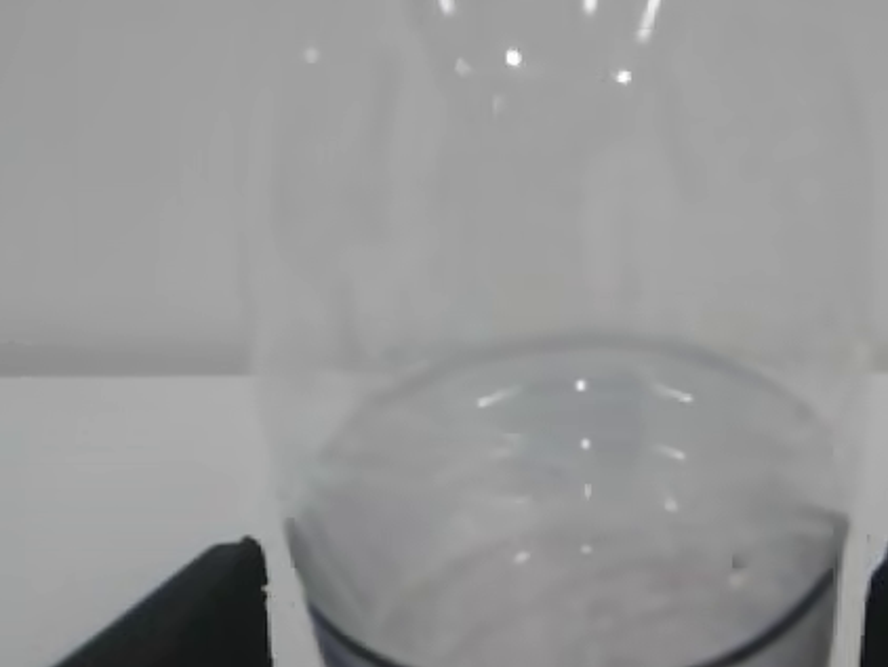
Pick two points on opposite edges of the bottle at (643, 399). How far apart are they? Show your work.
Real size ≈ 19.4 cm
Opposite edges: (261, 399), (859, 399)
Size in pixels = 859 - 261 = 598 px
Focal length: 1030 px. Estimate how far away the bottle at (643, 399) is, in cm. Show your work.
Depth = focal length · real size / size in pixels = 1030 · 19.4 / 598 = 33.4 cm
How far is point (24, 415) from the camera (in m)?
0.34
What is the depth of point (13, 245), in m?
0.36
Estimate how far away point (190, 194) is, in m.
0.34
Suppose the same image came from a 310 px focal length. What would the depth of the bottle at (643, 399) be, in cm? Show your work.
Depth = focal length · real size / size in pixels = 310 · 19.4 / 598 = 10.1 cm
